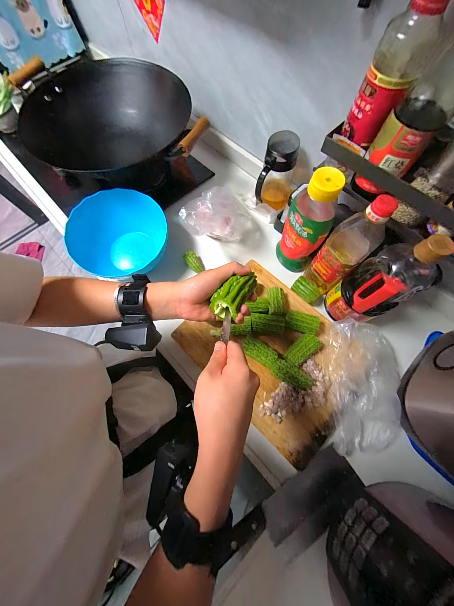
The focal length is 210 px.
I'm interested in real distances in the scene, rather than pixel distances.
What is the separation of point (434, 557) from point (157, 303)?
1.407ft

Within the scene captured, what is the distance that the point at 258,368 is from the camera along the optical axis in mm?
453

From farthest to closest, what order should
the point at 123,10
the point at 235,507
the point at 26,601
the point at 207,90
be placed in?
the point at 123,10 > the point at 207,90 > the point at 235,507 > the point at 26,601

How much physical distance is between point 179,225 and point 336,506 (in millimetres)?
716

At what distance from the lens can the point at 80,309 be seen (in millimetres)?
301

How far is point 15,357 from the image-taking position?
0.578ft

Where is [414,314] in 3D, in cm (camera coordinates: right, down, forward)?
(44.2, 2.6, 50.0)

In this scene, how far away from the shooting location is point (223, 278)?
285 mm

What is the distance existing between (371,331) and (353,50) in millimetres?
475

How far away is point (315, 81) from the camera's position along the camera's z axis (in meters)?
0.395

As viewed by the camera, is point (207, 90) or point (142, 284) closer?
point (142, 284)

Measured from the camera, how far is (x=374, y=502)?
324 millimetres

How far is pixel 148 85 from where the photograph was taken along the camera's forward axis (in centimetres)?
58.4

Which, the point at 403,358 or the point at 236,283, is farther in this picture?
the point at 403,358

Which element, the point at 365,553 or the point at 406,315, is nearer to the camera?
the point at 365,553

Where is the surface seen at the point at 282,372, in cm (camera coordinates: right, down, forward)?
(10.9, 13.6, 41.5)

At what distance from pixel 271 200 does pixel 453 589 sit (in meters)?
0.681

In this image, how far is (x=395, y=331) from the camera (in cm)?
51.6

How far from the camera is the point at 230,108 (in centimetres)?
58.7

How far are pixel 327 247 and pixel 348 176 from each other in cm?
12.7

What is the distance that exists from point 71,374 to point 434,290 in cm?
67.8

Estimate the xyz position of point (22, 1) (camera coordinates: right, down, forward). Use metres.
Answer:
(-0.696, -1.027, 0.723)

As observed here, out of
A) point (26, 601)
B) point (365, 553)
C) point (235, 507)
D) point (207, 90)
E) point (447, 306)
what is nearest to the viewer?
point (26, 601)
